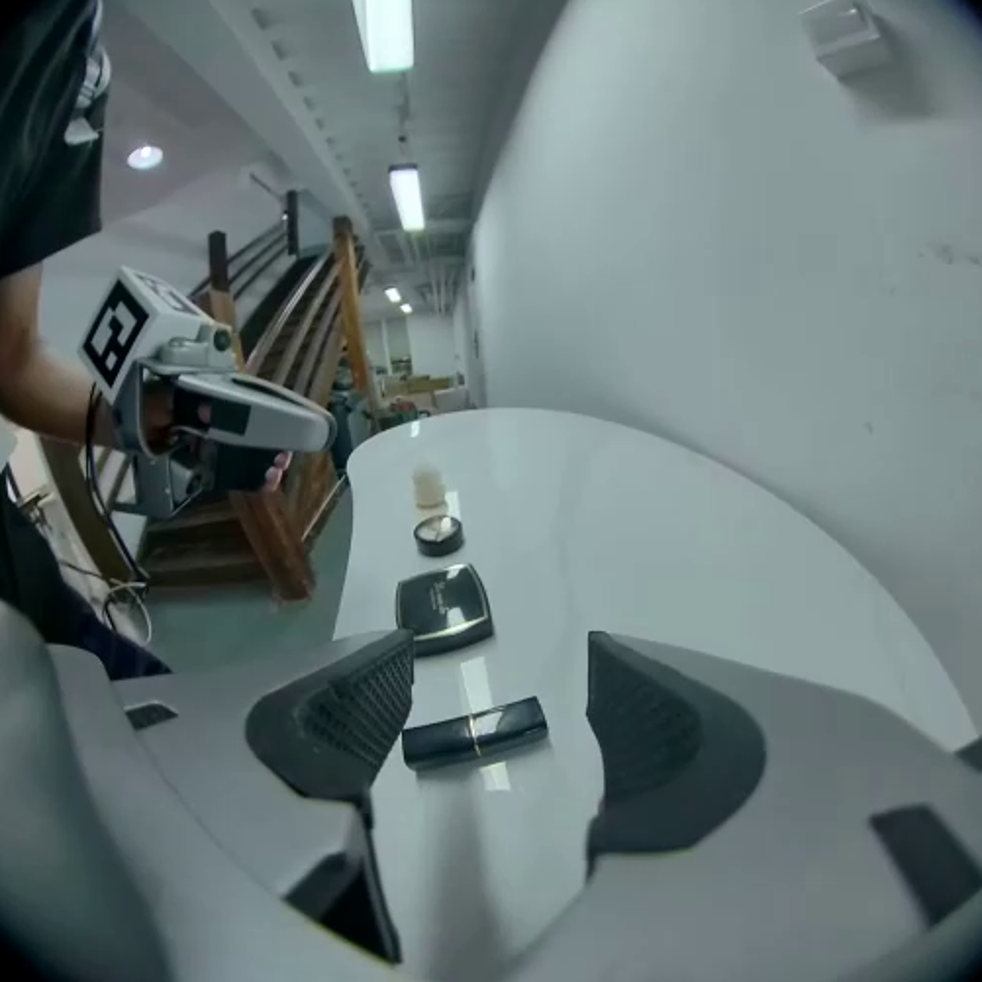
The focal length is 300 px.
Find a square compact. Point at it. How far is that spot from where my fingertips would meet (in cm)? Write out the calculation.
Where the fingertips would meet: at (484, 630), depth ≈ 10.7 cm
Square compact: at (447, 604), depth ≈ 20.4 cm
Ahead = object depth - fingertip depth = 20.4 - 10.7 = 9.7 cm
Right of the fingertips ≈ -3.3 cm
Down from the fingertips ≈ 2.9 cm
Straight-line distance = √(ahead² + right² + down²) = √(9.7² + (-3.3)² + 2.9²) = 10.6 cm
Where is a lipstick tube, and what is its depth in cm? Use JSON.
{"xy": [477, 730], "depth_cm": 12.8}
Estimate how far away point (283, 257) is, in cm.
296.8
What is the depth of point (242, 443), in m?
0.14
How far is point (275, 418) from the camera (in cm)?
15.1
